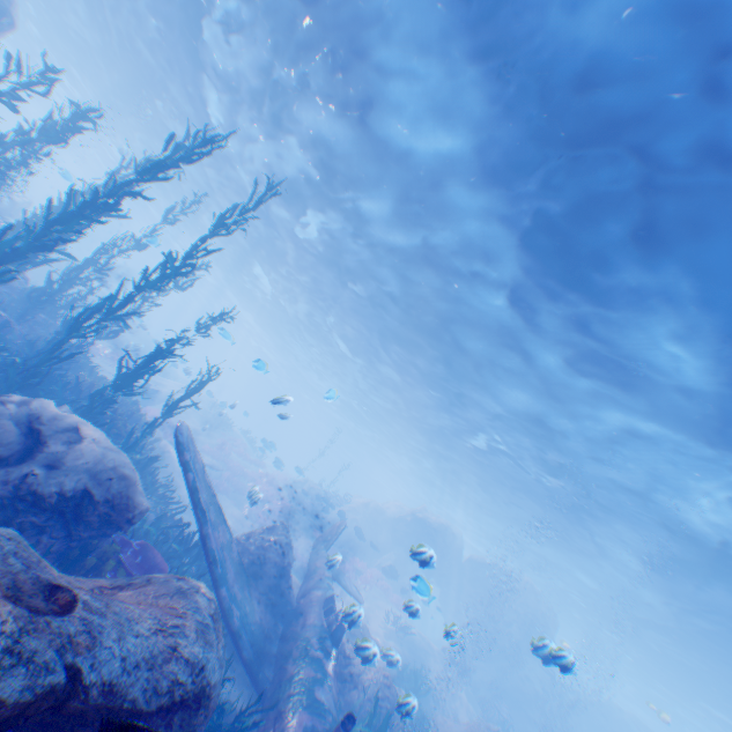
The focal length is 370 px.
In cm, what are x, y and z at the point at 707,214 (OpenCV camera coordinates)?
(690, -307, 746)

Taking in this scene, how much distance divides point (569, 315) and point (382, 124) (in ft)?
27.5

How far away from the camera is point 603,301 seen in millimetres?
10475

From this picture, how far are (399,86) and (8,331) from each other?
1309cm

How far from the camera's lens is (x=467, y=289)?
558 inches

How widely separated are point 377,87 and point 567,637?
213ft

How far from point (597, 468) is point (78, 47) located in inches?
1564

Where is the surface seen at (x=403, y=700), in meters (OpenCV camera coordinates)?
(0.73, 6.55, 7.28)

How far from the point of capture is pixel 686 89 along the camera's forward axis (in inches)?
254

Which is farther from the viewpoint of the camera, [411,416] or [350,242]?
[411,416]

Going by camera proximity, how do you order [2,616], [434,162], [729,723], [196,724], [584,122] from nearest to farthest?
[2,616], [196,724], [584,122], [434,162], [729,723]

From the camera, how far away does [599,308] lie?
1071 cm

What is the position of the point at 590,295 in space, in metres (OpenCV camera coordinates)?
(6.46, -2.04, 10.63)

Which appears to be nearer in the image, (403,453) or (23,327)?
(23,327)

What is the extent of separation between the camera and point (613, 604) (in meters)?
27.6

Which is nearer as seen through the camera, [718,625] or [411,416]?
[718,625]

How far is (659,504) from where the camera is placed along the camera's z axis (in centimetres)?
1524

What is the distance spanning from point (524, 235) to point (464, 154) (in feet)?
9.33

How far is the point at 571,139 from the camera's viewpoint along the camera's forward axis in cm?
819

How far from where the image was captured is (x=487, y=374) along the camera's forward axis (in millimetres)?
17427

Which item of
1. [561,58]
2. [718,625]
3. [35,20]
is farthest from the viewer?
[35,20]

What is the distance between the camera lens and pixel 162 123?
76.7ft

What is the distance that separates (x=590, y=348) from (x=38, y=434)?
13.9 m
